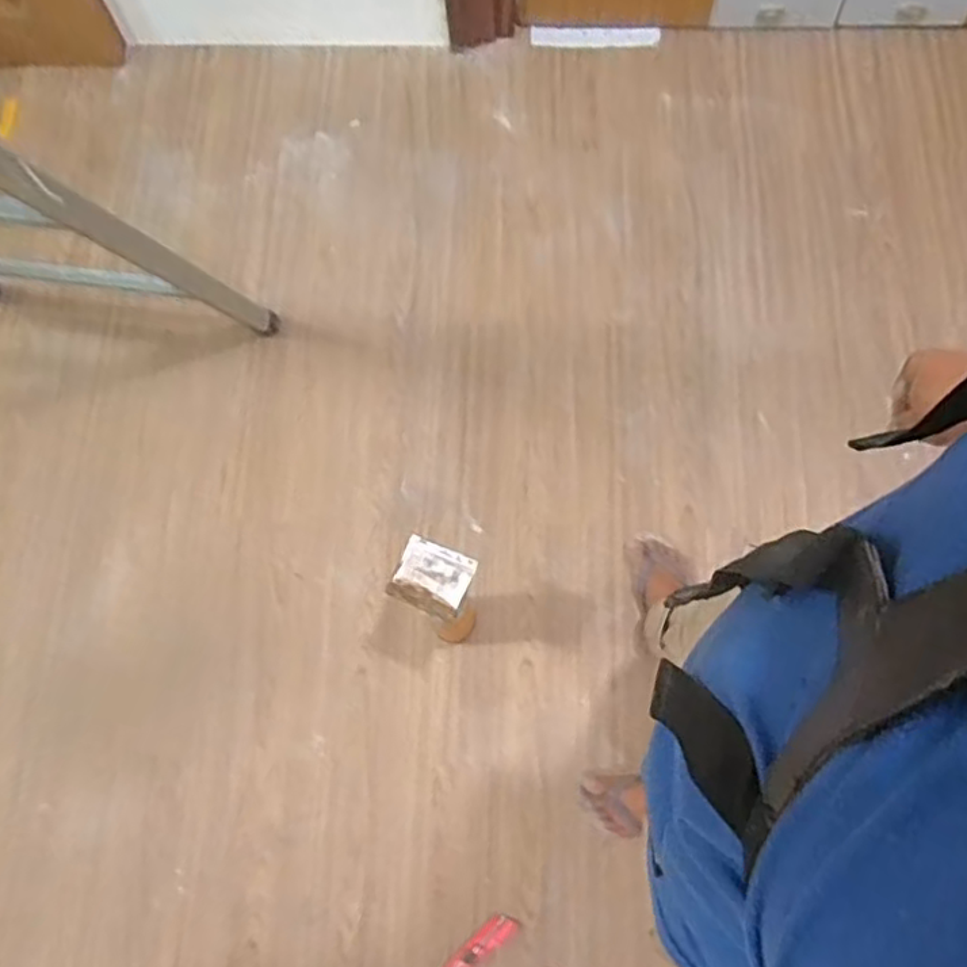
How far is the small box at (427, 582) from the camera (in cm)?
111.2
